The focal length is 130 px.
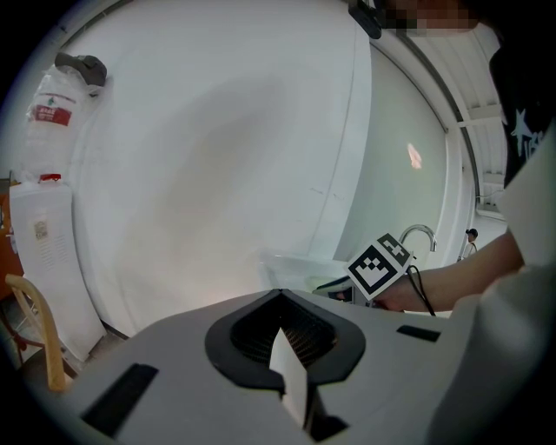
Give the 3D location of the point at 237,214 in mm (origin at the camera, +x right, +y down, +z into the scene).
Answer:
(-102, -20, 321)

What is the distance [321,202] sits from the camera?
36.0cm

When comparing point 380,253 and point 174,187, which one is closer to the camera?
point 380,253

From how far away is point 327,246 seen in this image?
1.291 feet

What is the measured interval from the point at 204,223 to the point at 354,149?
0.490 meters

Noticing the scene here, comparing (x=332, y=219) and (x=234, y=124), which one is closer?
(x=234, y=124)

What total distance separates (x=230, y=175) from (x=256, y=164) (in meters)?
0.069

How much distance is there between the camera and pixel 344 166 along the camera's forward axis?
352 millimetres

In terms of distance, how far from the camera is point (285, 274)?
1.090 ft

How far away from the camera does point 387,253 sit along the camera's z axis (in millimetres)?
148

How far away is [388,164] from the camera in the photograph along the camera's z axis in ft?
1.835

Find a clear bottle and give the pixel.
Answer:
(48, 113)

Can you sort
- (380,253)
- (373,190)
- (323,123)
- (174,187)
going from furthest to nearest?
(373,190) → (323,123) → (174,187) → (380,253)

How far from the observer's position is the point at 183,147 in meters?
0.260

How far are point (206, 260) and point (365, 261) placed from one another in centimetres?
36.4

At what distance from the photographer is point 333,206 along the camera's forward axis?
37.0 centimetres

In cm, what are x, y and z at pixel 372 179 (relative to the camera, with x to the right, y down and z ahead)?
(46.6, -21.2, 55.1)

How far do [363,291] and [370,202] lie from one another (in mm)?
569
